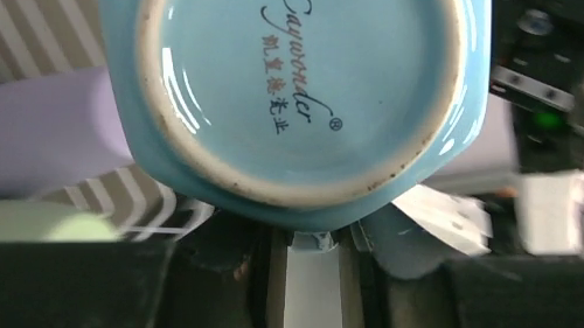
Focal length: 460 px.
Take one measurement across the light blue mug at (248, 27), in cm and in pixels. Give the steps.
True size: about 6.0 cm
Opposite edges: (103, 27), (488, 27)
Apparent size = 488 - 103 = 385 px
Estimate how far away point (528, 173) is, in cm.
38.3
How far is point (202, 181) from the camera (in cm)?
7.7
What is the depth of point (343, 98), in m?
0.07
